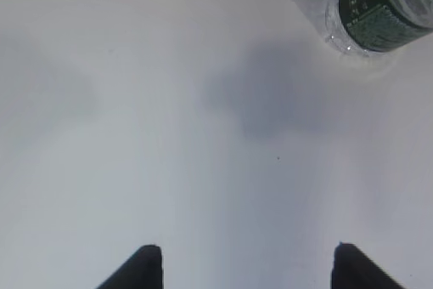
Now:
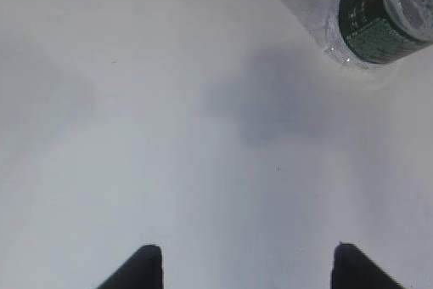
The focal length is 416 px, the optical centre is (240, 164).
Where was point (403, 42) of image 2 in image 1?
[404, 28]
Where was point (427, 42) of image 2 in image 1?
[429, 29]
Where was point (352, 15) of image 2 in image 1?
[353, 2]
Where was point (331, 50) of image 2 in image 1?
[331, 38]
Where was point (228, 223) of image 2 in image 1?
[229, 213]
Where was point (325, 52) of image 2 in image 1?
[325, 40]
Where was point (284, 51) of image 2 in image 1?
[284, 39]
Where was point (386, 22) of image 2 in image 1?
[387, 8]
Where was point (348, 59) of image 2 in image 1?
[349, 48]
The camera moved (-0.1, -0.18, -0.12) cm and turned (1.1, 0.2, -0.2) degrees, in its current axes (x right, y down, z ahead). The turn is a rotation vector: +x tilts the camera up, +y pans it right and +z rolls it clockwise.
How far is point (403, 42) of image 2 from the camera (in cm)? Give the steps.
Match in image 1: (404, 28)
Lens distortion: small
With the camera's turn undone = (404, 28) rotated by (-1.1, -0.2, 0.2) degrees = (402, 38)
Disparity in y = 38 − 42 = -4 px, too small to triangulate
Estimated depth ≈ 24.8 cm
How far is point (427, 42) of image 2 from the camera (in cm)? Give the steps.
Match in image 1: (429, 29)
Lens distortion: small
With the camera's turn undone = (429, 29) rotated by (-1.1, -0.2, 0.2) degrees = (427, 39)
Disparity in y = 39 − 42 = -3 px, too small to triangulate
Estimated depth ≈ 24.5 cm
